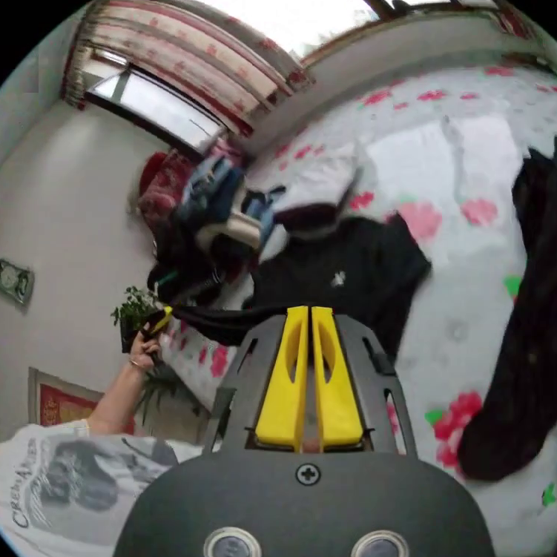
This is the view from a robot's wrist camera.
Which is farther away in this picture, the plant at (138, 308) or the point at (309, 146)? The plant at (138, 308)
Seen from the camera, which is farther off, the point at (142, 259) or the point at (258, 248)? The point at (142, 259)
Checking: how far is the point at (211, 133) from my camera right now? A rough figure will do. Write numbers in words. Six feet
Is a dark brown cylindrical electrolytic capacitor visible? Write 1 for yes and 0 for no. 0
